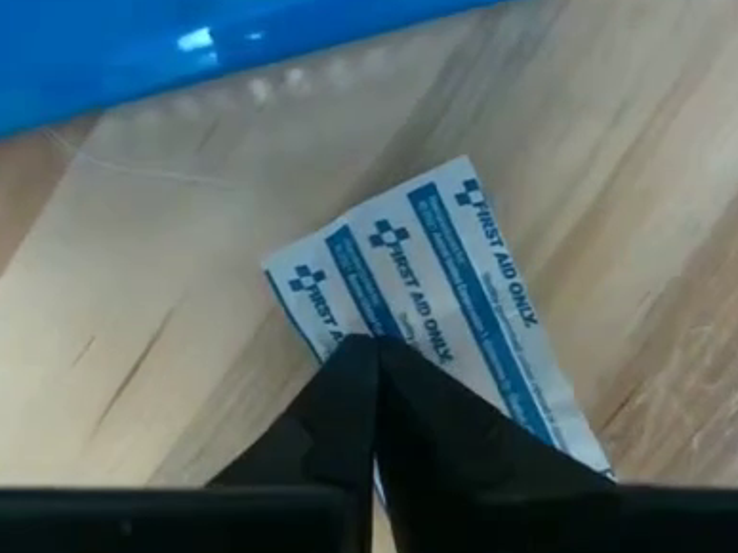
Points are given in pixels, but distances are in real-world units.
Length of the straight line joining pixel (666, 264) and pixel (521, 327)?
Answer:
0.03 m
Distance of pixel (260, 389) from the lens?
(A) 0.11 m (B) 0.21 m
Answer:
(A)
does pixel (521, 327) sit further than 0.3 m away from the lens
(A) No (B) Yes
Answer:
(A)
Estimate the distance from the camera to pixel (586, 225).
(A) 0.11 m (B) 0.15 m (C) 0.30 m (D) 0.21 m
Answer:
(A)
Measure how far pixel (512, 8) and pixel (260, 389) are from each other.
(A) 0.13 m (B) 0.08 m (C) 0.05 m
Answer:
(B)
